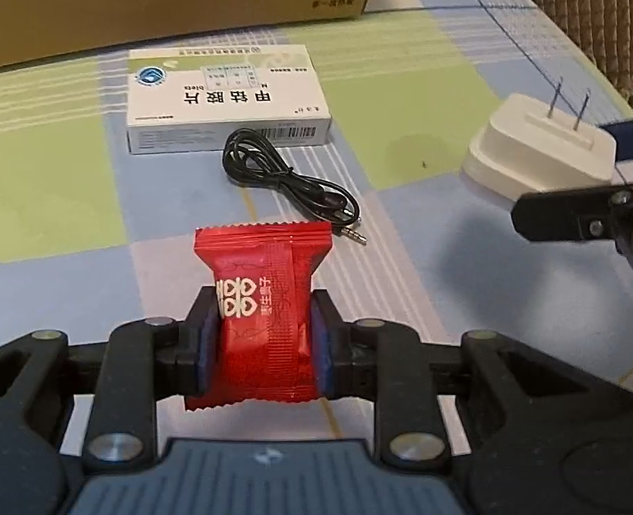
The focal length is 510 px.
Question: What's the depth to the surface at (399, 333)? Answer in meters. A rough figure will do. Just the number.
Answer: 0.11

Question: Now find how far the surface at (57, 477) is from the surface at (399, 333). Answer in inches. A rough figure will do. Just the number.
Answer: 3

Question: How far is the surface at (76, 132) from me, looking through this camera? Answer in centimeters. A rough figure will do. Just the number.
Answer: 28

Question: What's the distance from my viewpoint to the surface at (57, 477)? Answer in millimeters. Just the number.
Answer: 54

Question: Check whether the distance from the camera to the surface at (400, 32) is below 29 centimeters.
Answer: No.

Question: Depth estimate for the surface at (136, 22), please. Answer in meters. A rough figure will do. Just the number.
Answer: 0.31

